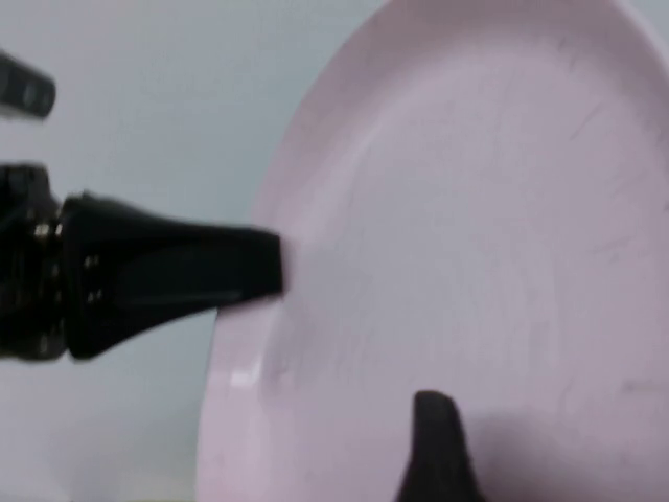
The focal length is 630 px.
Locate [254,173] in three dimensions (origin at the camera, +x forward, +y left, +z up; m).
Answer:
(0.517, 0.064, 0.075)

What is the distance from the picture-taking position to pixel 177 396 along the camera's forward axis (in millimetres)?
657

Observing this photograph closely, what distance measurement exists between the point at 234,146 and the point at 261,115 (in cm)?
3.8

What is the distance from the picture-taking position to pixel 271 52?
47.8cm

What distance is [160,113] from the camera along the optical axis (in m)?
0.54

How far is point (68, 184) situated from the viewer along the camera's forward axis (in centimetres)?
60.8

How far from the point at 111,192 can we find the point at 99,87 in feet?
0.31

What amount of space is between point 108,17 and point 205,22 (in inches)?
4.00

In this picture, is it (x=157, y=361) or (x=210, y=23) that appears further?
(x=157, y=361)

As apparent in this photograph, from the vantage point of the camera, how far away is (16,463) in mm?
773

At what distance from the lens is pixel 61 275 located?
0.20m

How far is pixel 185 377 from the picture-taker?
650 millimetres

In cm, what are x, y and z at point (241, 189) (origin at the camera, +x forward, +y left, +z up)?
(53.1, 7.6, 6.3)

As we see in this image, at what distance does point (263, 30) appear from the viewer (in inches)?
19.17

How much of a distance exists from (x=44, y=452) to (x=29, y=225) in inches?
25.53

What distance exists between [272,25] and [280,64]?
0.112ft

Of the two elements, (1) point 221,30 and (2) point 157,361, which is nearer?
(1) point 221,30

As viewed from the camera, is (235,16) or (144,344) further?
(144,344)

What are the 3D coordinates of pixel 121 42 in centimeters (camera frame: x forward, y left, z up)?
(54.5, 18.0, 19.0)

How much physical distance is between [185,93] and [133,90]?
59 mm

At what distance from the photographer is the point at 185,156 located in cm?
53.9
